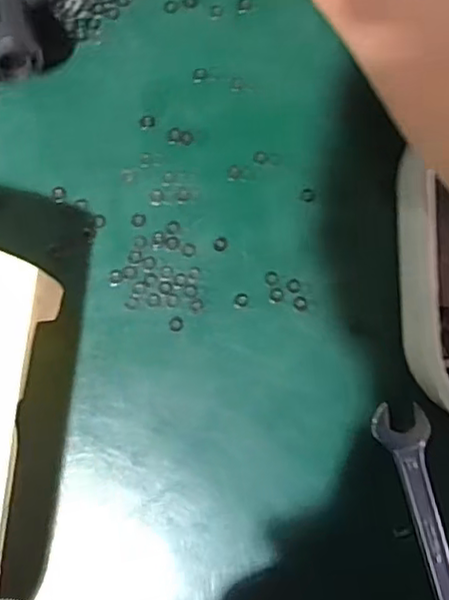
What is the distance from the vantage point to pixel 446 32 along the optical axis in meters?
0.280

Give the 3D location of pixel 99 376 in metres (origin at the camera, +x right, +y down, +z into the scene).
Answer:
(-0.082, 0.050, 0.433)

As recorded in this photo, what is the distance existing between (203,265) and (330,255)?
89 millimetres

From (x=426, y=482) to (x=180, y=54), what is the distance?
0.340 m

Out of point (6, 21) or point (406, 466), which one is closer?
point (6, 21)

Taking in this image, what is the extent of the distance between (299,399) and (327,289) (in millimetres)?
77

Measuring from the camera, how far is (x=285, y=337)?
17.32 inches

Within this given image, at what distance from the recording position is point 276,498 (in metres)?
0.428

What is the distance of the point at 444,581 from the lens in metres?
0.433

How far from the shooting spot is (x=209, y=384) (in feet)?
1.434

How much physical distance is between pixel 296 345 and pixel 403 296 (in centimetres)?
7.9

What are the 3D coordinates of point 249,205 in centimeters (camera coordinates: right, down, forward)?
(1.8, -6.6, 44.7)

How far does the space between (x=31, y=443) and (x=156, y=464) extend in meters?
0.081

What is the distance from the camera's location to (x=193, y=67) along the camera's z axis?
0.449 meters

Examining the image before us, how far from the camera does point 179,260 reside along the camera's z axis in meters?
0.441

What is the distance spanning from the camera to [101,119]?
44.2 cm

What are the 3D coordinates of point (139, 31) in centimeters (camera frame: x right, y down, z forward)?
(-6.0, -18.9, 44.7)

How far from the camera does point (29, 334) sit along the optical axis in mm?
348

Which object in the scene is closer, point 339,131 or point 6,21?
point 6,21

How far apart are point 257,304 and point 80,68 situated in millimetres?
204
